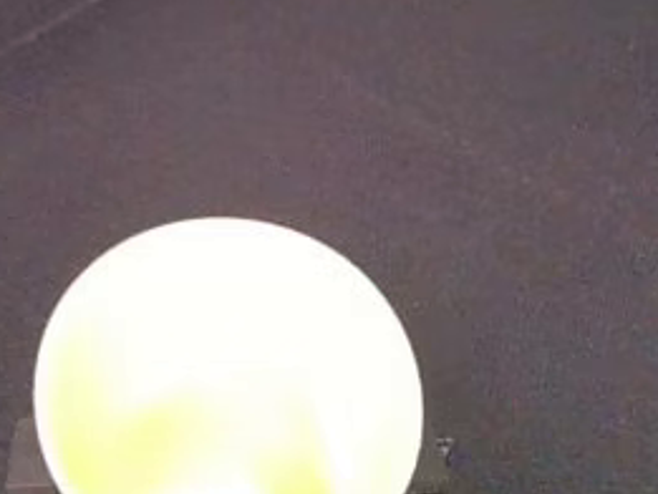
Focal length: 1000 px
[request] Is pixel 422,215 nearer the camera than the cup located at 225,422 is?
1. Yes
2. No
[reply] 2. No
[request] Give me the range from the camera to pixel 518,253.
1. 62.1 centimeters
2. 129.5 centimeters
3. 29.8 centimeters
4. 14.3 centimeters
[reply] 3. 29.8 centimeters
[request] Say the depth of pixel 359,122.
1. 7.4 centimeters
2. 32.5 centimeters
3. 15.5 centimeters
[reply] 2. 32.5 centimeters
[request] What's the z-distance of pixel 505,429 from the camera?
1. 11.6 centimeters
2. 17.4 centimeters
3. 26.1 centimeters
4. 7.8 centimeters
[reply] 3. 26.1 centimeters
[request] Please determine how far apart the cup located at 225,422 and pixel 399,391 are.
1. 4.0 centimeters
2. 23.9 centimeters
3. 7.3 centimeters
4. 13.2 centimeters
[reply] 1. 4.0 centimeters
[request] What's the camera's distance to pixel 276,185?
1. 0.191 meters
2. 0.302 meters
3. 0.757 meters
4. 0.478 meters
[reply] 2. 0.302 meters
